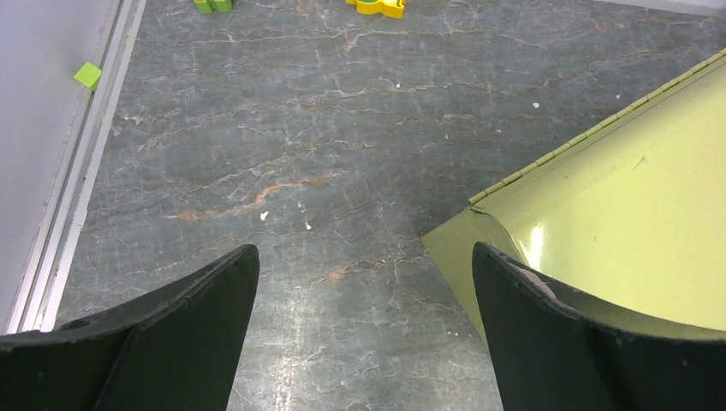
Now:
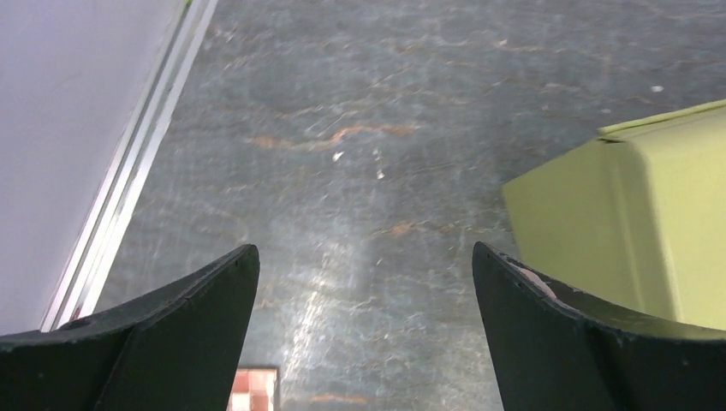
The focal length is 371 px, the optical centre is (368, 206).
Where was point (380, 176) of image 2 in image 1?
[308, 227]
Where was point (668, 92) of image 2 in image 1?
[545, 107]
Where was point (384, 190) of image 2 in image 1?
[314, 240]
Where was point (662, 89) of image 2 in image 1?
[539, 105]
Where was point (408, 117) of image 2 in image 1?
[325, 167]
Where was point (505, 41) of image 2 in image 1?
[399, 84]
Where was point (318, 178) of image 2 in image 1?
[248, 241]
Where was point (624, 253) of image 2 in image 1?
hidden
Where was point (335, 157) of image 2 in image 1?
[261, 217]
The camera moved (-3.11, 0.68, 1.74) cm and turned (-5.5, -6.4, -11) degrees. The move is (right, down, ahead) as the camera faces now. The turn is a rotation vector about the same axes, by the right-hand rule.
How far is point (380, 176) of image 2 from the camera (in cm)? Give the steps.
Same point in image 1: (308, 227)
Lens distortion: small
Without the rotation = (308, 227) rotated by (5.5, 6.4, 11) degrees = (350, 184)
Shift in x = 350 - 380 = -30 px
Pixels from centre = 350 - 368 = -18 px
Depth = (focal length × move right - pixels from centre × move ahead) / shift = (371 × (-3.11) - (-18) × 1.74) / (-30) = (-1153.81 - (-31.32)) / (-30) = -1122.49 / (-30) = 37.4 cm
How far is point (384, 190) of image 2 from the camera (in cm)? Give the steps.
Same point in image 1: (314, 240)
Lens distortion: small
Without the rotation = (314, 240) rotated by (5.5, 6.4, 11) degrees = (354, 197)
Shift in x = 354 - 384 = -30 px
Pixels from centre = 354 - 368 = -14 px
Depth = (focal length × move right - pixels from centre × move ahead) / shift = (371 × (-3.11) - (-14) × 1.74) / (-30) = (-1153.81 - (-24.36)) / (-30) = -1129.45 / (-30) = 37.6 cm
